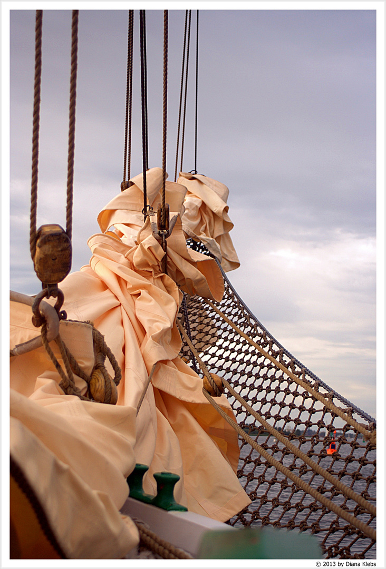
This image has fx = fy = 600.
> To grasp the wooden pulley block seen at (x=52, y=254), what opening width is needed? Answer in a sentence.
The real-world width of the wooden pulley block seen at (x=52, y=254) is close to 0.10 metres.
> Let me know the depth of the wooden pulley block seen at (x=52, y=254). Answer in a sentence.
The estimated depth of the wooden pulley block seen at (x=52, y=254) from the camera is 1.60 metres.
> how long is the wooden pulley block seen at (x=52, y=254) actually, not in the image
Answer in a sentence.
The overall length of the wooden pulley block seen at (x=52, y=254) works out to 0.16 metres.
